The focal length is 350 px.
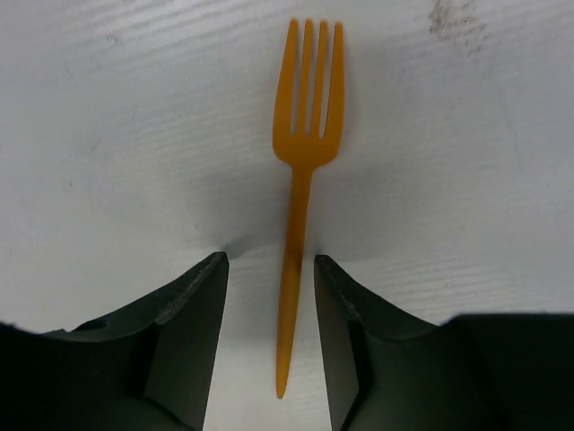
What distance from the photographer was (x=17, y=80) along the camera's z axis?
0.122 metres

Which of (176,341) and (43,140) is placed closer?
(176,341)

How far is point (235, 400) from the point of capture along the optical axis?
191mm

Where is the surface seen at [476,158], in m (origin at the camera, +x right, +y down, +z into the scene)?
(0.072, -0.023, 0.129)

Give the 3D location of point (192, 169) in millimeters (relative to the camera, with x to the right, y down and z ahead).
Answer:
(-35, -20, 134)

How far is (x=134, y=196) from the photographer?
13.9cm

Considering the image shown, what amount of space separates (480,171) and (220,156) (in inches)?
3.86

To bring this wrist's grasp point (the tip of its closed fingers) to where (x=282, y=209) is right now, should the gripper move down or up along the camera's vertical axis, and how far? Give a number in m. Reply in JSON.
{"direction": "up", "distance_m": 0.022}

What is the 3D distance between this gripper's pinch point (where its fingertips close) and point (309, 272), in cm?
1.8

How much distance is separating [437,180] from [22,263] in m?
0.180

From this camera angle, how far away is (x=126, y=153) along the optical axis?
132 mm

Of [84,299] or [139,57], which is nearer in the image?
[139,57]

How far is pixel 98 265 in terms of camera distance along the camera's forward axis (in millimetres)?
155

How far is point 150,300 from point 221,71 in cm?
7.8

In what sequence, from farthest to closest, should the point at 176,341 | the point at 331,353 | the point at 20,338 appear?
the point at 331,353
the point at 176,341
the point at 20,338

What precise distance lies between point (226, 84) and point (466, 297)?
135 mm

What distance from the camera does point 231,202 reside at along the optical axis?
14.0 cm

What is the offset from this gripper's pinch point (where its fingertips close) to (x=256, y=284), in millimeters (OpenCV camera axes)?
(-7, 11, 7)

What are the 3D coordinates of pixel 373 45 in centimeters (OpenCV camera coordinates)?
(3.0, -5.7, 11.4)

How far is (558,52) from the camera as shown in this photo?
0.113 meters

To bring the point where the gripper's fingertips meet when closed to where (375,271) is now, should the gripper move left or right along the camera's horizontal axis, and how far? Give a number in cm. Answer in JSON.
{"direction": "right", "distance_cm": 4.5}

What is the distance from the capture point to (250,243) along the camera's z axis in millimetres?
147

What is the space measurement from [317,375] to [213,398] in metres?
0.059

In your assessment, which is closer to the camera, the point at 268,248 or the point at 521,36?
the point at 521,36

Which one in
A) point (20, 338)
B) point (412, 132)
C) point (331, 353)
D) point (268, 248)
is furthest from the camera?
point (268, 248)

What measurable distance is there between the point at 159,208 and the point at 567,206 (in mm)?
162

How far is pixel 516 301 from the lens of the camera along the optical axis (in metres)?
0.156
